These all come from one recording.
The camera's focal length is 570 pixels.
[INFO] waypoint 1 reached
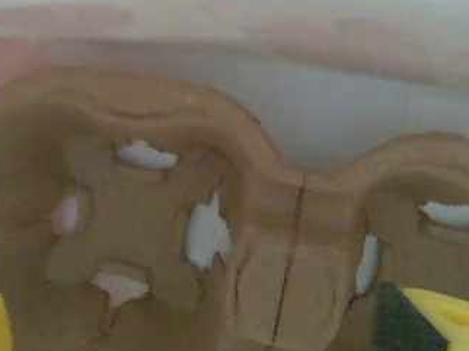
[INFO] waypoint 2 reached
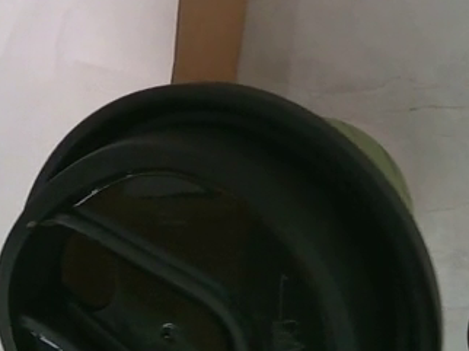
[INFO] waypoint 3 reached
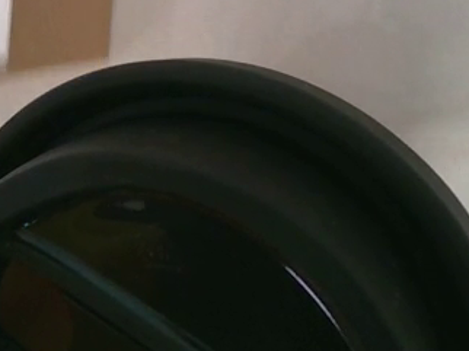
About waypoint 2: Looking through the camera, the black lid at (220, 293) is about 3.7 inches away.
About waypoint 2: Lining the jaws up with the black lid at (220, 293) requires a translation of 0.2 inches to the right and 0.1 inches up.
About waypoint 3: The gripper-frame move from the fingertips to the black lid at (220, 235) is 0.1 inches to the right, 1.2 inches up and 0.6 inches back.
